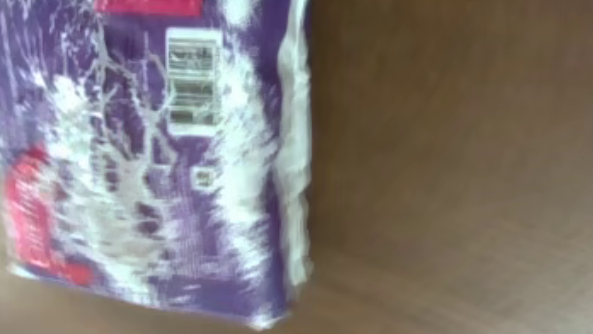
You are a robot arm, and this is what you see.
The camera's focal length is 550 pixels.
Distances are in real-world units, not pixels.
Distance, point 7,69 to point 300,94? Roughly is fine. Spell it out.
Ten centimetres
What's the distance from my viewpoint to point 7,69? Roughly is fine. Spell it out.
Nineteen centimetres
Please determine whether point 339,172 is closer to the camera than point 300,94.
No
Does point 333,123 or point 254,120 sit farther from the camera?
Point 333,123
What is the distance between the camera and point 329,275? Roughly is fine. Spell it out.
Twenty-five centimetres
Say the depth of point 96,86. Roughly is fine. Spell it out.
Eighteen centimetres
